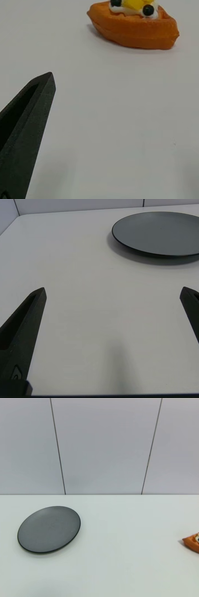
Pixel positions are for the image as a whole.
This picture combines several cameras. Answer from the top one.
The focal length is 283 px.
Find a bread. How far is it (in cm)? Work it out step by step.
Pixel: (134, 19)
Opposite edges: (109, 40), (161, 7)
Span in the image = sqrt((161 - 109)**2 + (40 - 7)**2) = 62 px
Physical span ~ 6.8 cm
Distance = focal length * physical span / span in the image = 283 * 6.8 / 62 = 31.0 cm
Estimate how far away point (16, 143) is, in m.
0.088
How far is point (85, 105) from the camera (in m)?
0.246
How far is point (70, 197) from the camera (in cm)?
17.8
